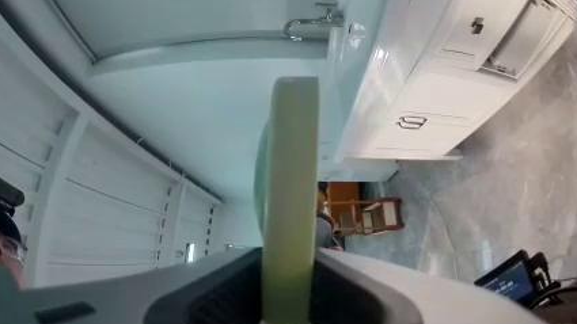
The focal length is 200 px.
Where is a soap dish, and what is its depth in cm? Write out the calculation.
Position in the image: (288, 197)
Opposite edges: (261, 205), (316, 206)
Size in pixels = sqrt((316 - 261)**2 + (206 - 205)**2) = 55 px
True size ~ 2.6 cm
Distance = focal length * true size / size in pixels = 200 * 2.6 / 55 = 9.5 cm
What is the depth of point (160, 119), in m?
1.713
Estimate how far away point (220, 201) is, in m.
4.663
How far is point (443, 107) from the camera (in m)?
0.632
